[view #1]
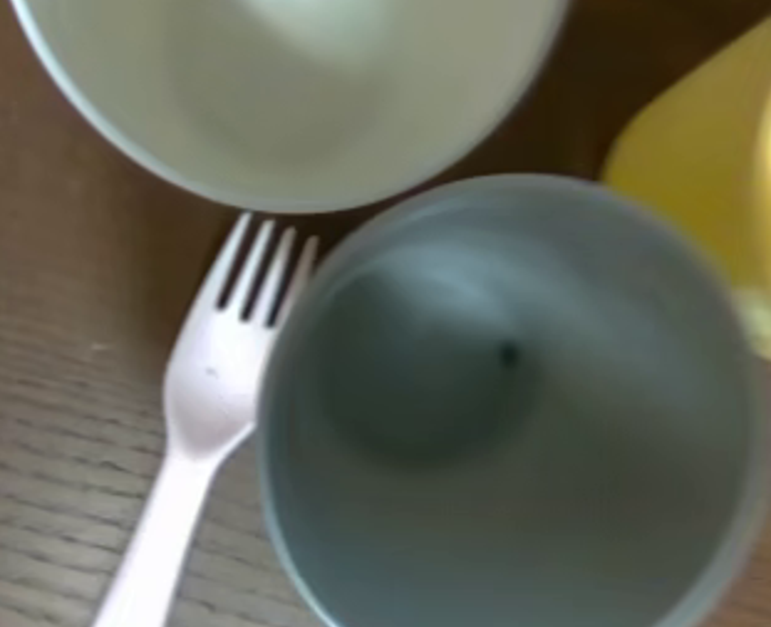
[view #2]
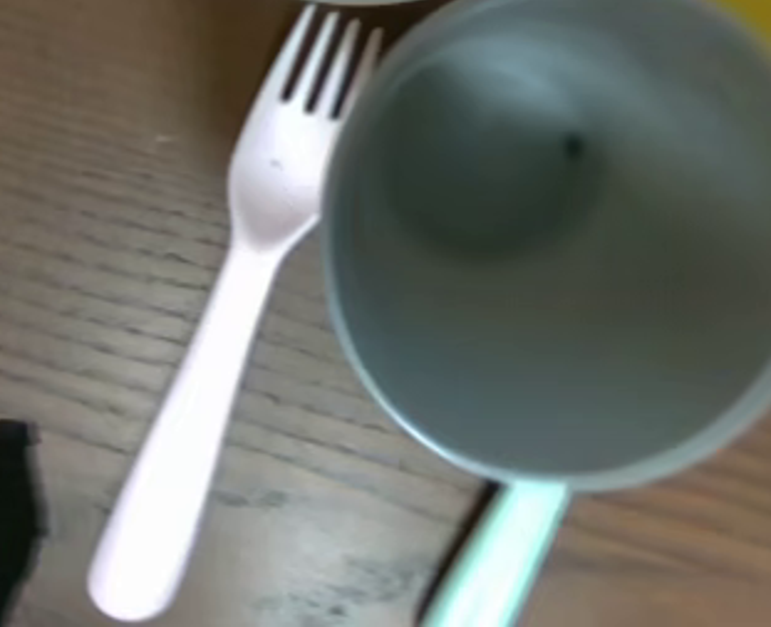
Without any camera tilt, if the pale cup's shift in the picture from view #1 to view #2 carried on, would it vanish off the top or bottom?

top

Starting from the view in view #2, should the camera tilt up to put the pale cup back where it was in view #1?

yes

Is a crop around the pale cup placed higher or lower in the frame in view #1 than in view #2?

lower

